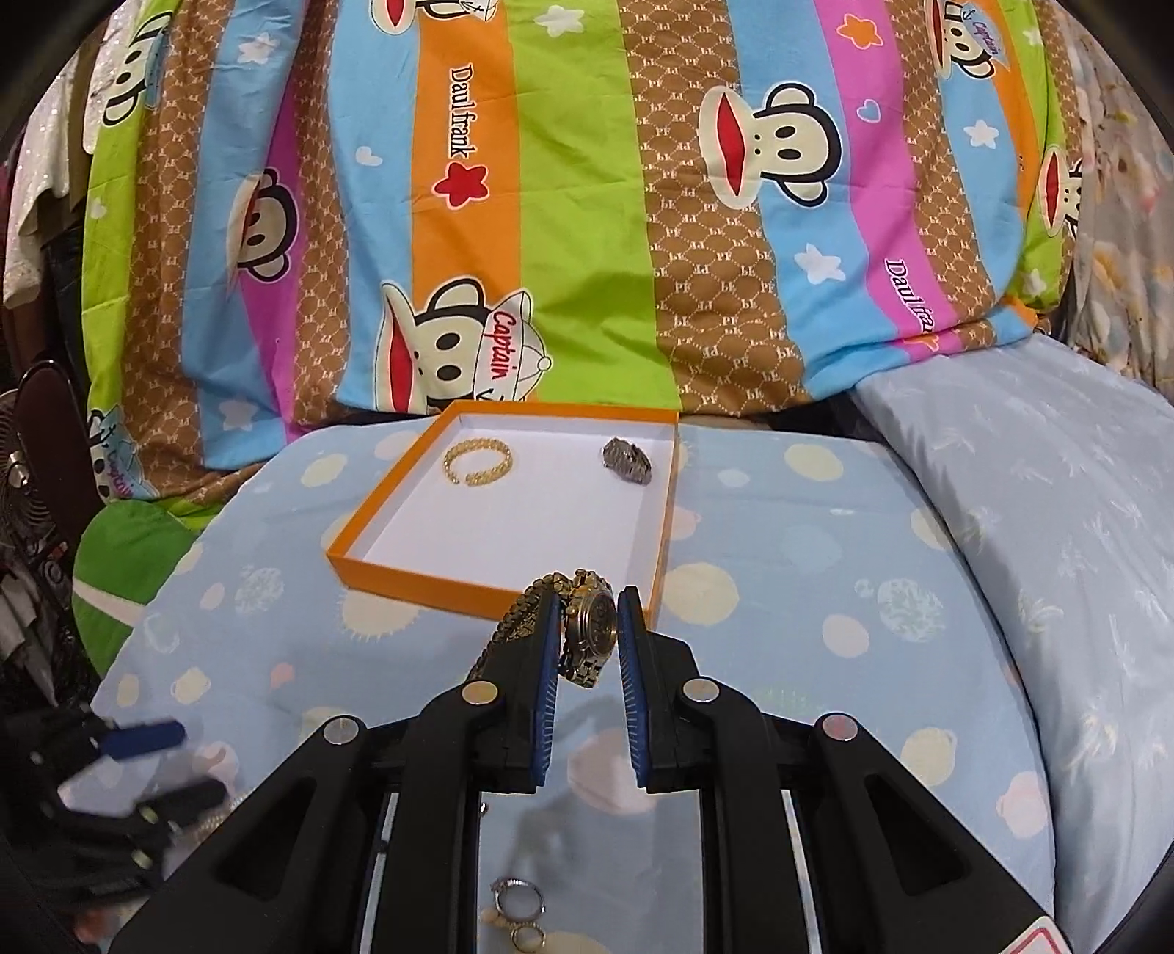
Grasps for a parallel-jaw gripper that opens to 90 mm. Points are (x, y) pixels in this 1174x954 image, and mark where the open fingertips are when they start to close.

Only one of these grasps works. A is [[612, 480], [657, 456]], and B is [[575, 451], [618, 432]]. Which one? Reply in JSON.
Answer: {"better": "A", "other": "misses"}

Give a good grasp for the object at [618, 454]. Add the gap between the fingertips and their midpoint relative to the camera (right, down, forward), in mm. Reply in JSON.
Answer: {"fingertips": [[604, 474], [655, 454]], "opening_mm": 47, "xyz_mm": [31, -24, 353]}

